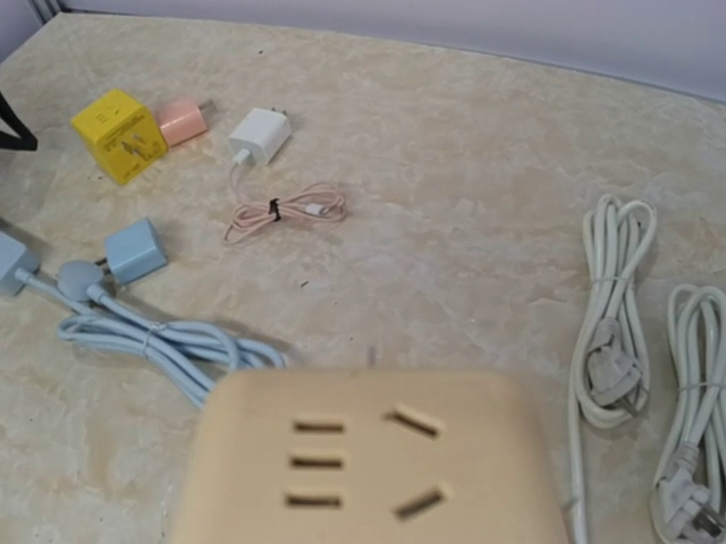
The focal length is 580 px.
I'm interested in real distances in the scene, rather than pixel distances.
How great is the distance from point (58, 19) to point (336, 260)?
2.204 feet

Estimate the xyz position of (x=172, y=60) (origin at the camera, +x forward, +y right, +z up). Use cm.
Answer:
(64.4, -21.8, 25.1)

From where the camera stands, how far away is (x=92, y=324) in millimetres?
413

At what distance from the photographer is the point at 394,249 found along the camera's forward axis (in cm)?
43.8

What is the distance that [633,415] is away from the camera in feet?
1.029

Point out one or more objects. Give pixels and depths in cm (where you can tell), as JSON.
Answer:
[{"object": "pink adaptor", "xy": [182, 118], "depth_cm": 53.2}, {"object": "beige socket block", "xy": [374, 466]}]

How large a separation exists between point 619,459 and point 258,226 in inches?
12.44

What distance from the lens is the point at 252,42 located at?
2.095 feet

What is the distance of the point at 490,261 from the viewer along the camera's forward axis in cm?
41.9

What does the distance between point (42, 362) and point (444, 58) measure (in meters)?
0.469

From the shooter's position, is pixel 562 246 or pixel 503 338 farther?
pixel 562 246

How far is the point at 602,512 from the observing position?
1.010 feet

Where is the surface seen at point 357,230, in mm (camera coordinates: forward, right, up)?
(454, 1, 33)

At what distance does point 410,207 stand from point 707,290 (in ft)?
0.749

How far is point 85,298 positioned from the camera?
1.392 feet

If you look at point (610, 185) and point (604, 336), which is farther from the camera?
point (610, 185)

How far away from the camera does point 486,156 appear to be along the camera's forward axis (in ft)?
1.571

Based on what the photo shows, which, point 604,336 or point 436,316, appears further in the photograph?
point 436,316
